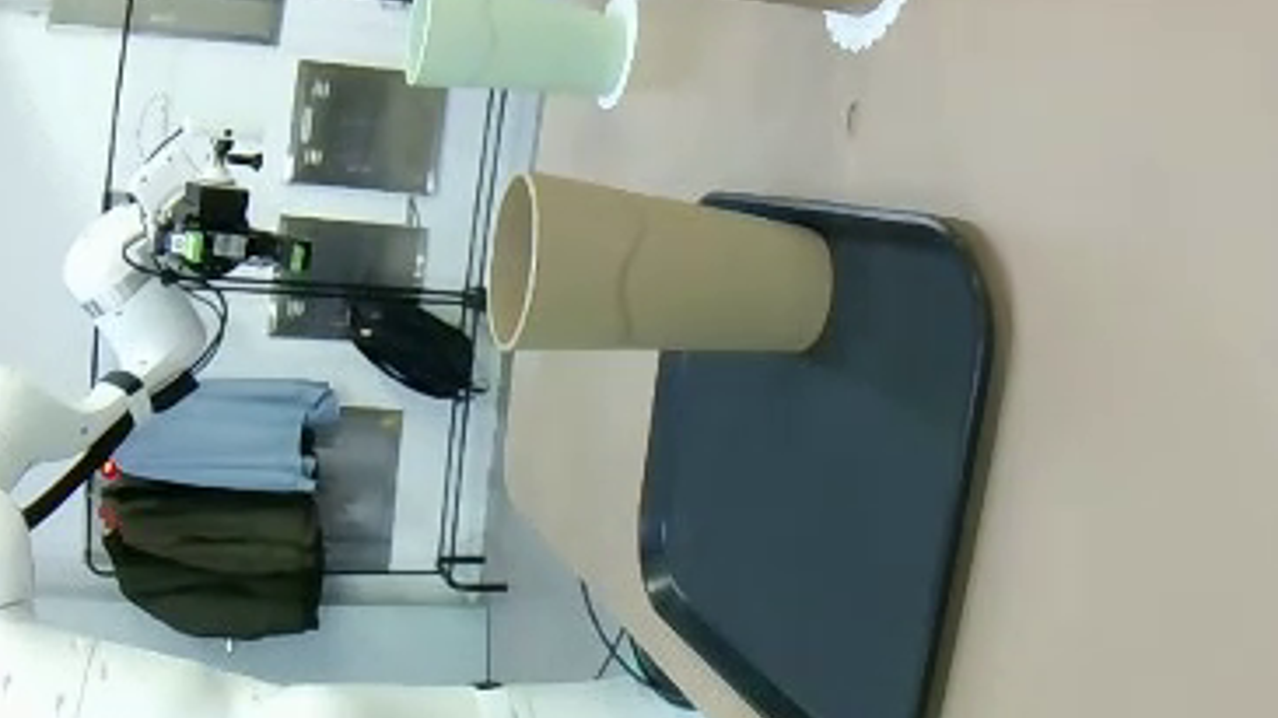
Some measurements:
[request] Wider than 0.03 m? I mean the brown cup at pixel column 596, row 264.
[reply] Yes
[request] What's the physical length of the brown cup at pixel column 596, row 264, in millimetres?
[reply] 167 mm
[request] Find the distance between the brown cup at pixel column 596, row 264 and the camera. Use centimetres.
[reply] 55.9 cm
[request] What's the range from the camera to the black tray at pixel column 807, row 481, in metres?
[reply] 0.645 m
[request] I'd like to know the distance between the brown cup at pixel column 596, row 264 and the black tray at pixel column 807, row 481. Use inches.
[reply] 6.3 in
